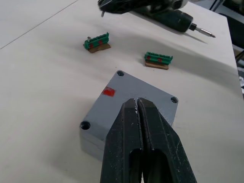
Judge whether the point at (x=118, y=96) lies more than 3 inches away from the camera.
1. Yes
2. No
1
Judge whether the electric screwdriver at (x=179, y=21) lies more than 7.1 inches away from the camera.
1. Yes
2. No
1
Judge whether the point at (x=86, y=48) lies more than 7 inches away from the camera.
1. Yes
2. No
1
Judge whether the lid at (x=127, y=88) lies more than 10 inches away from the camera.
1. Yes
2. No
2
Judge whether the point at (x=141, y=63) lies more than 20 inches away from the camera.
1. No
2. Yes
1
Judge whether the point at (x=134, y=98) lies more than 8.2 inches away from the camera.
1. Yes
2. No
2
